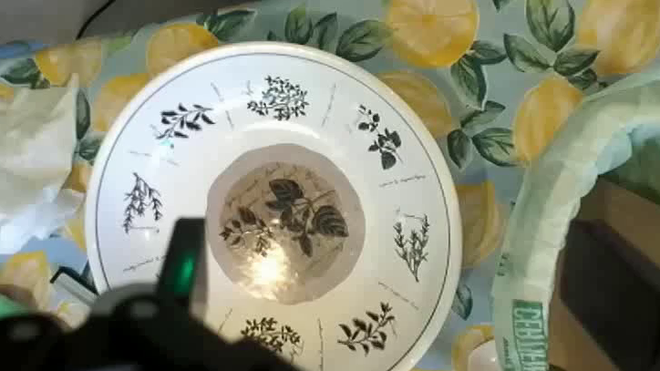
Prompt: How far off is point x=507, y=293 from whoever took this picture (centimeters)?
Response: 42.3 centimeters.

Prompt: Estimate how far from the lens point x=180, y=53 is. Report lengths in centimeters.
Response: 62.3 centimeters, roughly.

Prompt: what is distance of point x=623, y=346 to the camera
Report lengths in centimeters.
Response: It's roughly 14.2 centimeters from the lens.

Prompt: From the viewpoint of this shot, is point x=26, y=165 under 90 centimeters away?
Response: Yes.

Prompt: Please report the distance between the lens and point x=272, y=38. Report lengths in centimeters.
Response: Maybe 60.9 centimeters.

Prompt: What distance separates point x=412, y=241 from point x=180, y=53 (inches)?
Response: About 10.9 inches.

